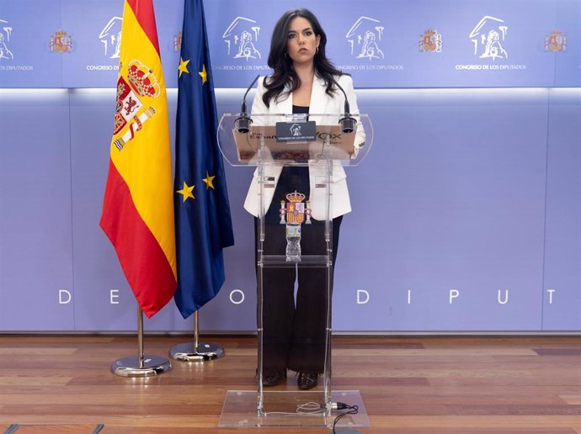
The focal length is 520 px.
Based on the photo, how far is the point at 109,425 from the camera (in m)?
2.15

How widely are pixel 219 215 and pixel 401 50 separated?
59.4 inches

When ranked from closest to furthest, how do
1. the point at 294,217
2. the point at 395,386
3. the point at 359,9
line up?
the point at 294,217, the point at 395,386, the point at 359,9

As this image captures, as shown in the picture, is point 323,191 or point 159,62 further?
point 159,62

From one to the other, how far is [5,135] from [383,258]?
8.33 ft

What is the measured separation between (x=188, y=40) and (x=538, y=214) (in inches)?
94.5

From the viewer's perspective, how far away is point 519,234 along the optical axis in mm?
3350

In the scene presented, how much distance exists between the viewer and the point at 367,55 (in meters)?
3.22

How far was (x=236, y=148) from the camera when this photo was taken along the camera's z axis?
81.4 inches

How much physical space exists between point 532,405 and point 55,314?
281cm

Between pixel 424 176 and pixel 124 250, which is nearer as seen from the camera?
pixel 124 250

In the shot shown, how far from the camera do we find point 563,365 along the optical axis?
114 inches

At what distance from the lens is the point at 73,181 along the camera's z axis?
3.34m

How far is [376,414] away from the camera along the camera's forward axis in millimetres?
2264

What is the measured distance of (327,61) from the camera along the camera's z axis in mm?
2549

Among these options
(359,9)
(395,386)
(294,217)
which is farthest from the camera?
(359,9)

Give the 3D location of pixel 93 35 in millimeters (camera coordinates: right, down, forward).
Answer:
(-1205, -1112, 3207)

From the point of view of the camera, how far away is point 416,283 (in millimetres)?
3377

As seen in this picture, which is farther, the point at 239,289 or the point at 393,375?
the point at 239,289

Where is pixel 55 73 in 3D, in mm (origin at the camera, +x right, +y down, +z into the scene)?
(-1455, -887, 3234)

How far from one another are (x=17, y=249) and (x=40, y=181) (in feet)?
1.52

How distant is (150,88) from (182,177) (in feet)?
1.61

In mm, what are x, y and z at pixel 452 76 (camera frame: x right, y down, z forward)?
(1000, -870, 3229)
